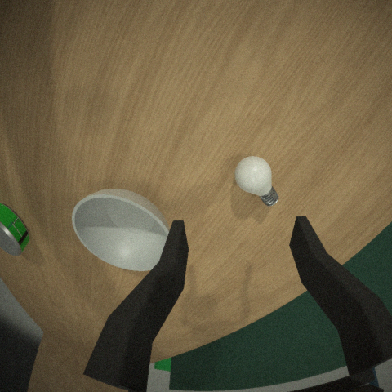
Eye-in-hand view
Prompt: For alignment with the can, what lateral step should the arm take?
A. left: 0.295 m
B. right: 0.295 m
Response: A

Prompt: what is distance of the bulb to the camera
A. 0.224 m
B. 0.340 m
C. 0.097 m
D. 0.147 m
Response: D

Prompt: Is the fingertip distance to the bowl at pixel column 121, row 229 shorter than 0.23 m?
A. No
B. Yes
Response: B

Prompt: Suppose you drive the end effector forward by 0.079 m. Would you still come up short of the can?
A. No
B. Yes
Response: A

